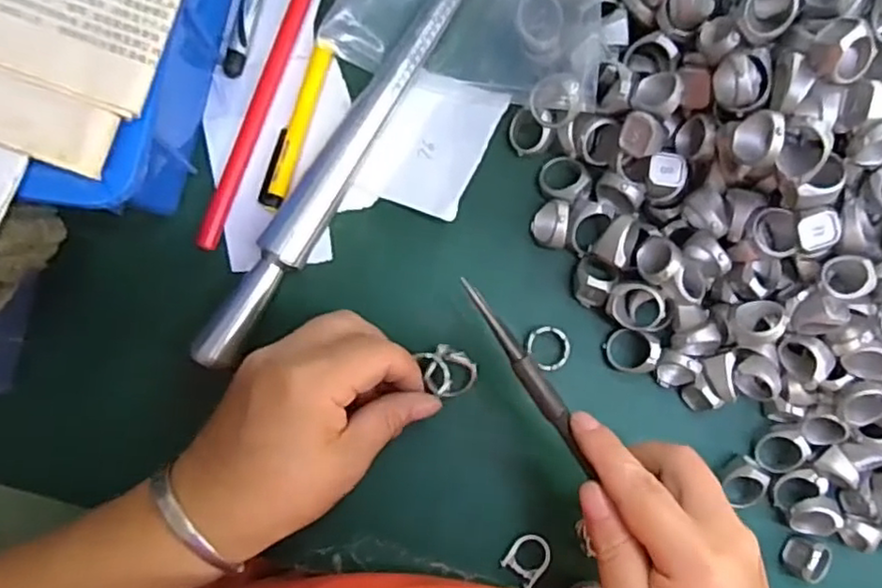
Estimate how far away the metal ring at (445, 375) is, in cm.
32.9
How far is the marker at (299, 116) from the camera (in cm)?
31.9
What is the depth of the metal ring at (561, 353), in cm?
34.6
